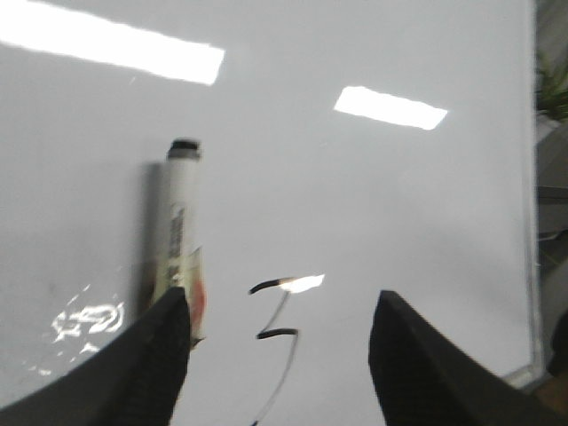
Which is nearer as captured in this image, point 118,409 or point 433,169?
point 118,409

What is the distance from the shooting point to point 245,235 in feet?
0.783

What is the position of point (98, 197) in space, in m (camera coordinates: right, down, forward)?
(-0.080, 0.001, 0.190)

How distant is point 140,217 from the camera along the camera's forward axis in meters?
0.202

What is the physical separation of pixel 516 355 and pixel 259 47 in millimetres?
413

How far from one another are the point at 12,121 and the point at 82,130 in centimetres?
2.5

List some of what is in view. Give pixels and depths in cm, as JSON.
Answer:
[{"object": "marker", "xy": [178, 231], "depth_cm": 19.3}]

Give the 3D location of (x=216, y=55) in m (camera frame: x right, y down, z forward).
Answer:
(-0.035, -0.072, 0.227)

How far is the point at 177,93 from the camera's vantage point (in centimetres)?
21.3

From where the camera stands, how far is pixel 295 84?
0.262m

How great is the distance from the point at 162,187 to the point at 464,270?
0.292m

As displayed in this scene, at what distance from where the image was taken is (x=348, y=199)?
0.292 m

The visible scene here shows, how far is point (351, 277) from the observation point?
293 mm

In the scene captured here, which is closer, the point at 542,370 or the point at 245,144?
the point at 245,144

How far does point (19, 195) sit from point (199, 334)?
10.1cm

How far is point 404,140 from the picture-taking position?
0.334 m

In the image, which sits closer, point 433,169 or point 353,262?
point 353,262

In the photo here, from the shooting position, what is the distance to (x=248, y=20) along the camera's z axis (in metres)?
0.239
